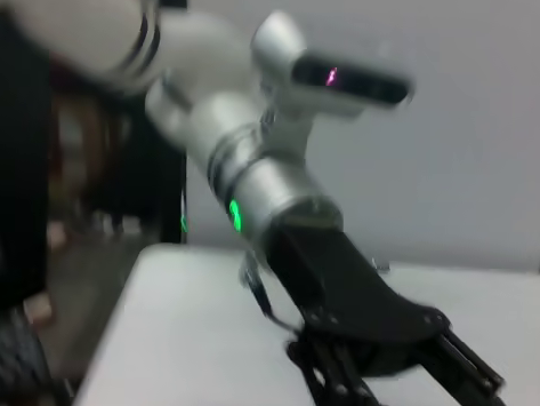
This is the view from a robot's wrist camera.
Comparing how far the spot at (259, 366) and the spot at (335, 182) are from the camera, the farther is the spot at (335, 182).
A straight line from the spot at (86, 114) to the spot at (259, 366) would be 1486 millimetres long.
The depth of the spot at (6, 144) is 720 millimetres.
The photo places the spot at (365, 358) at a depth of 369 millimetres.
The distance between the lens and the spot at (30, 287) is 797 millimetres.
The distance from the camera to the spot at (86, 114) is 1897 millimetres.
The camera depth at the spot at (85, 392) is 508 millimetres.
